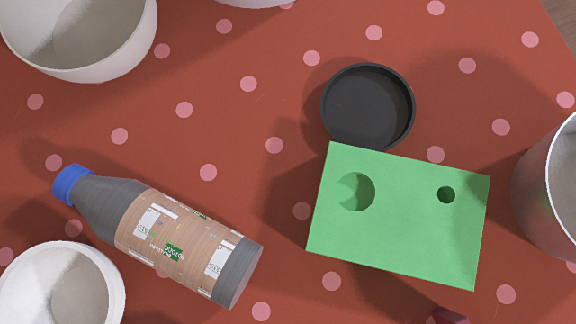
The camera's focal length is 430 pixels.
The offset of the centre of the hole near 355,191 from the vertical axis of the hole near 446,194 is 6.5 cm.
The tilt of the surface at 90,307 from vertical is 90°.
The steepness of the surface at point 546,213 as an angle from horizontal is 83°.
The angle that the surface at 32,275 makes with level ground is 70°.
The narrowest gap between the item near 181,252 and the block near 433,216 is 3.1 cm.
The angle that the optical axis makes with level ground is 78°.
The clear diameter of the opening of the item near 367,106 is 7.2 cm.
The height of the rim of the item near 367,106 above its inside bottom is 0.9 cm.
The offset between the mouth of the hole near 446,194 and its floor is 1.8 cm.
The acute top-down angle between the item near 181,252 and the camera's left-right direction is 27°.
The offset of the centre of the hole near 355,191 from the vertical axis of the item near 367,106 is 7.3 cm.
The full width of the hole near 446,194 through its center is 1.3 cm.
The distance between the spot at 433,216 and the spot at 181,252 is 17.7 cm.
